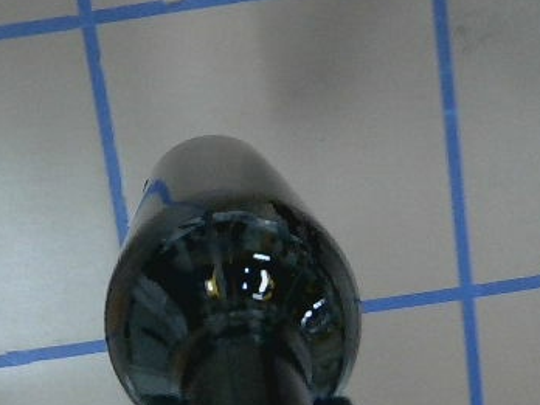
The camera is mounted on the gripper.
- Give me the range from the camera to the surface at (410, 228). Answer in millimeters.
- Somewhere near 541 mm.
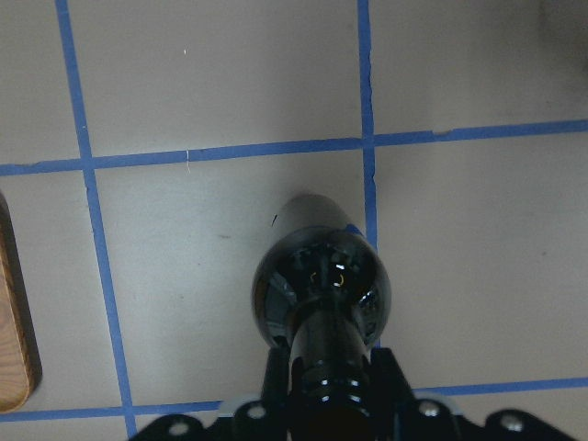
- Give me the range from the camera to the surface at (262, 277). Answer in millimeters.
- Somewhere near 205 mm.
